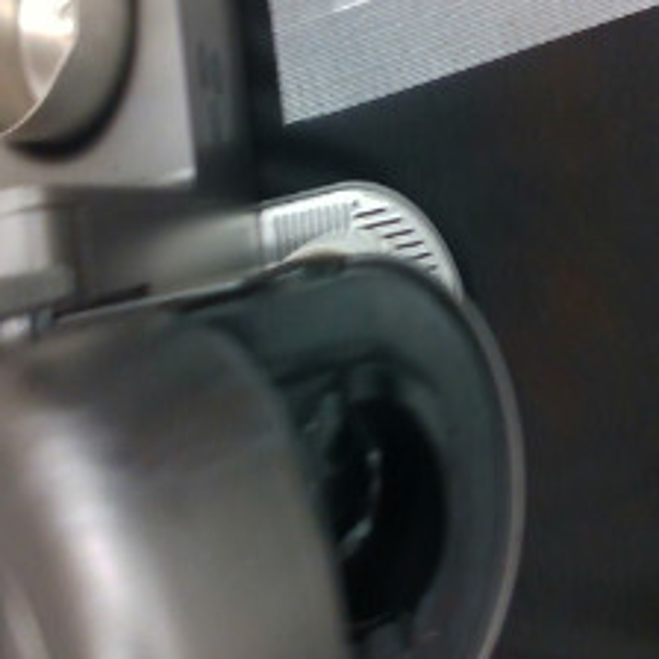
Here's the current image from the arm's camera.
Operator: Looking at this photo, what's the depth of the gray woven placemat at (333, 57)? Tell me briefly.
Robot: That's 47.8 cm.
